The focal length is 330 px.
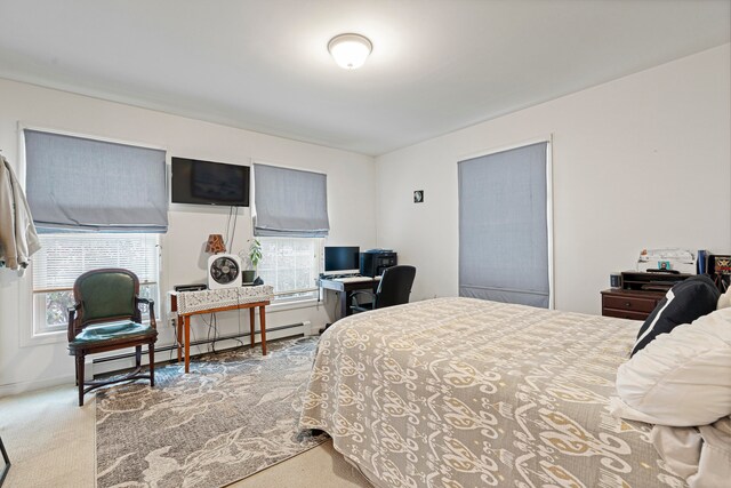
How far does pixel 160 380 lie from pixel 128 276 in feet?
3.31

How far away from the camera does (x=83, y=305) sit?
2850 mm

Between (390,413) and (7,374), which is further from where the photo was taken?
(7,374)

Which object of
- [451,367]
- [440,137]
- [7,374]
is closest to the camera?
[451,367]

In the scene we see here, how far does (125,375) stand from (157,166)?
81.6 inches

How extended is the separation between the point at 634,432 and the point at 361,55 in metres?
2.44

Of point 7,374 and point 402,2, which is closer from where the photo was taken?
point 402,2

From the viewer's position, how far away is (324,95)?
3.14m

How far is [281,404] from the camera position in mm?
2498

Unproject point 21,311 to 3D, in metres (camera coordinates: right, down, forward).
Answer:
(-2.96, 0.58, 2.81)

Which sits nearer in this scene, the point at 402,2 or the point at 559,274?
the point at 402,2

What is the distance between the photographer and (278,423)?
7.30ft

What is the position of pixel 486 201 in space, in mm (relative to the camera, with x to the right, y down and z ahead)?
(1403, -492, 3814)

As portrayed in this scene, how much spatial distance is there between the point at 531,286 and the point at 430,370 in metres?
2.52

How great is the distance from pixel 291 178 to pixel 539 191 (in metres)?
2.96

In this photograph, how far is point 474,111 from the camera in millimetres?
3539

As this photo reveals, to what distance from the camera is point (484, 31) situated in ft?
7.25

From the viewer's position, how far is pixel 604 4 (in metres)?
1.95

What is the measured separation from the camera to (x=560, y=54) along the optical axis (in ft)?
8.11

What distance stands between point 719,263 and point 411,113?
2835 millimetres

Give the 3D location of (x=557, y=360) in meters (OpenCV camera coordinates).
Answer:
(0.79, 0.48, 1.35)

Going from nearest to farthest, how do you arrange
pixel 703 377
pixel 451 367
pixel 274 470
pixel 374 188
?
1. pixel 703 377
2. pixel 451 367
3. pixel 274 470
4. pixel 374 188

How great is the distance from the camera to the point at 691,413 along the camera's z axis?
831 mm
